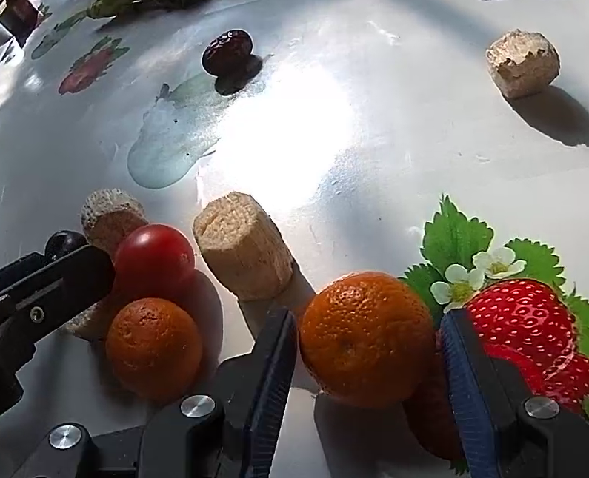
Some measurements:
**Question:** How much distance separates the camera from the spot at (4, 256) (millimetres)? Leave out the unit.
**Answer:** 234

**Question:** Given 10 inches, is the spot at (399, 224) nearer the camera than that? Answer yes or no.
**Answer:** yes

